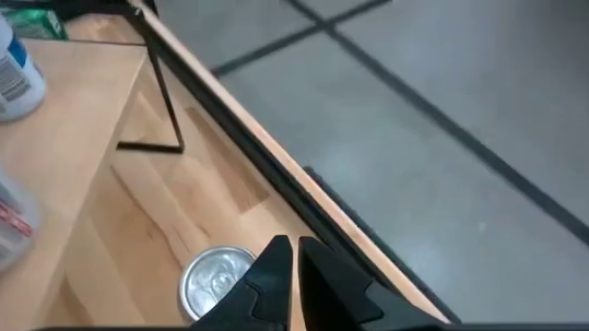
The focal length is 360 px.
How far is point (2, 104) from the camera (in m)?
0.246
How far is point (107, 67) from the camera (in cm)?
29.2
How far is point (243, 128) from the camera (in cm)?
42.7
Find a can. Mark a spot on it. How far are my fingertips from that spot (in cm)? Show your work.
Where the fingertips would meet: pixel (302, 253), depth ≈ 10.9 cm
Can: pixel (218, 268), depth ≈ 22.5 cm
Ahead = object depth - fingertip depth = 22.5 - 10.9 = 11.6 cm
Right of the fingertips ≈ -4.2 cm
Down from the fingertips ≈ 2.9 cm
Total distance = √(ahead² + right² + down²) = √(11.6² + (-4.2)² + 2.9²) = 12.7 cm
